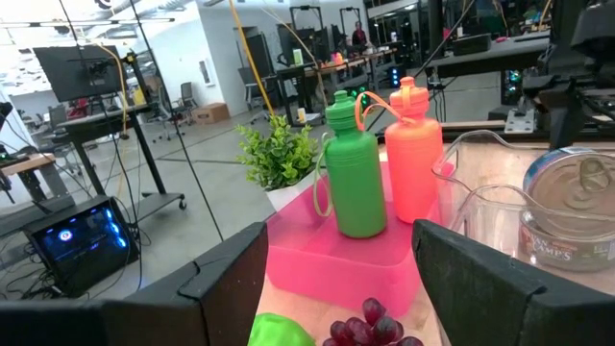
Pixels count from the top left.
<question>Which way across the photo must the orange bottle at (413, 137) be dragged so that it reaches the small leafy plant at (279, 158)? Answer right or left.</question>
<answer>left</answer>
<question>Can you tell me which way the gripper should slide sideways to avoid the green bottle at (351, 149)?</question>
<answer>left</answer>
<question>Does moving the small leafy plant to where the pink tray at (330, 267) is mean moving it farther from the camera or closer to the camera?</question>
<answer>closer</answer>
<question>I need the gripper to get away from the pink tray at (330, 267). In the image, should it go down or up?</question>
<answer>up</answer>
<question>With respect to the picture, does the pink tray at (330, 267) head down or up to reach the orange bottle at (413, 137)?</question>
<answer>up</answer>
<question>In the image, to move the pink tray at (330, 267) to the green bottle at (351, 149), is the direction down or up?</question>
<answer>up</answer>
<question>To head to the pink tray at (330, 267), should the small leafy plant move down or up in the image?</question>
<answer>down</answer>
